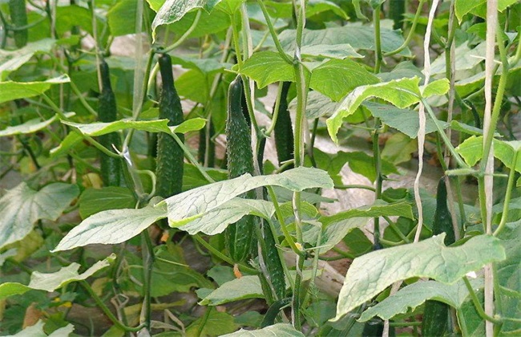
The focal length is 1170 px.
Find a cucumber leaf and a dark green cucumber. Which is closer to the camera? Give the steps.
Cucumber leaf: at (414, 265), depth ≈ 128.3 cm
Dark green cucumber: at (237, 169), depth ≈ 164.0 cm
Compare the depths: 128.3 < 164.0
Closer: cucumber leaf
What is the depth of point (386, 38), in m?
2.099
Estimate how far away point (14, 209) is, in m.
2.193
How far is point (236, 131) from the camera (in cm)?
164.2
